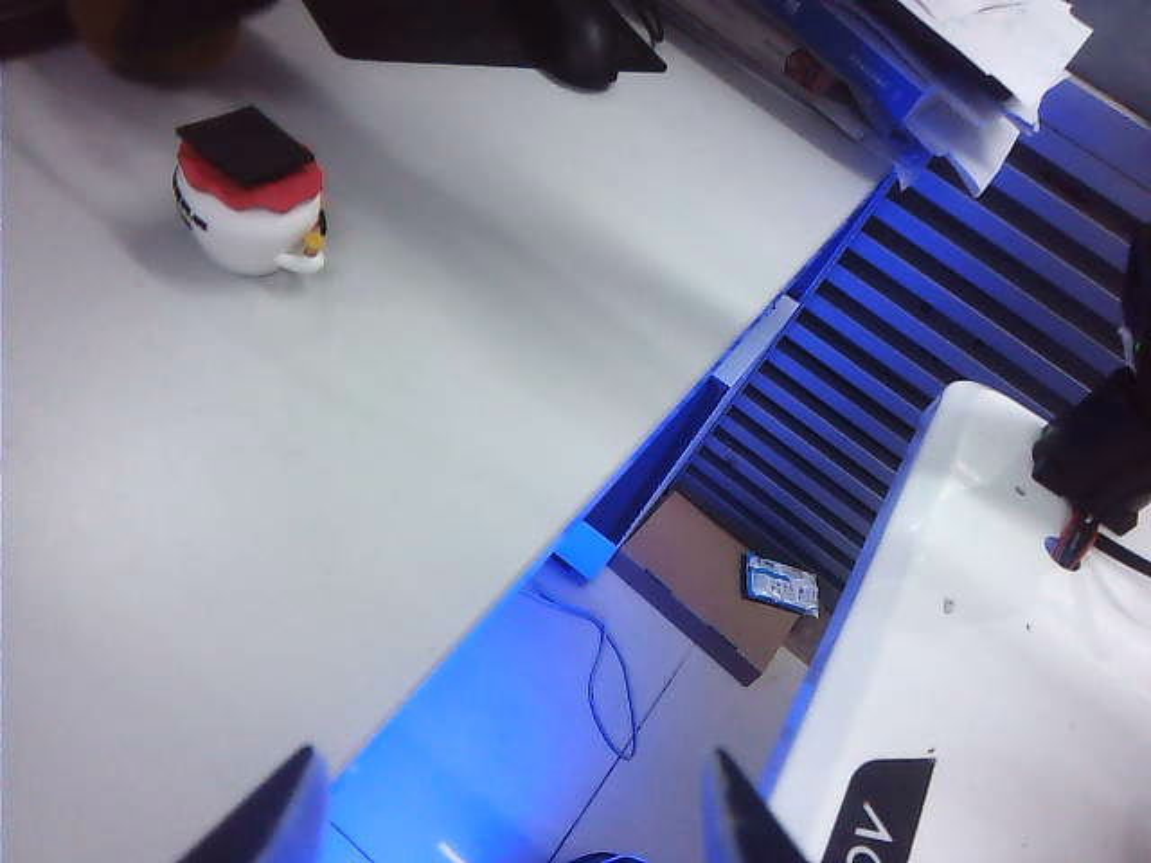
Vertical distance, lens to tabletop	25.2 centimeters.
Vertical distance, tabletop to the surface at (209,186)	4.5 centimeters.
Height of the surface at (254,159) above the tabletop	5.4 centimeters.
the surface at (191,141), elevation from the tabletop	5.4 centimeters.
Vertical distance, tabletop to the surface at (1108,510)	2.0 centimeters.
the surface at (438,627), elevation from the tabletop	0.0 centimeters.
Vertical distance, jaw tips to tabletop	15.8 centimeters.
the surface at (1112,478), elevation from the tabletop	3.5 centimeters.
